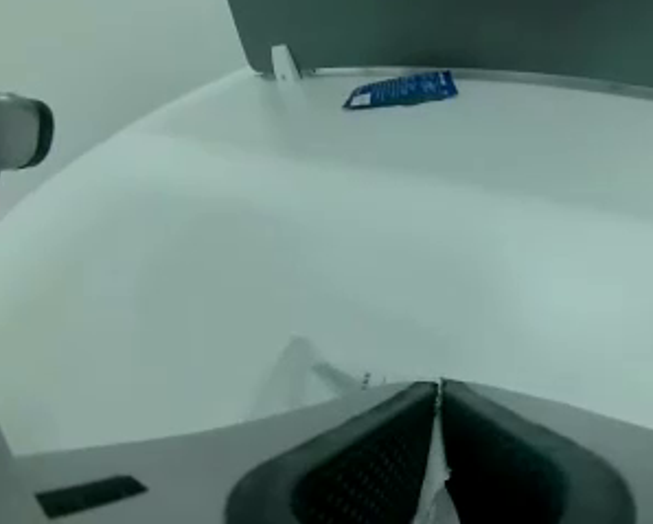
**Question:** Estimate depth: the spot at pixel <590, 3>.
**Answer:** 17.4 cm

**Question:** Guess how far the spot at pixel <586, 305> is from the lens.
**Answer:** 11.1 cm

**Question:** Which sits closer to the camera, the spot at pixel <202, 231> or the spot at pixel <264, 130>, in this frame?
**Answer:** The spot at pixel <202, 231>

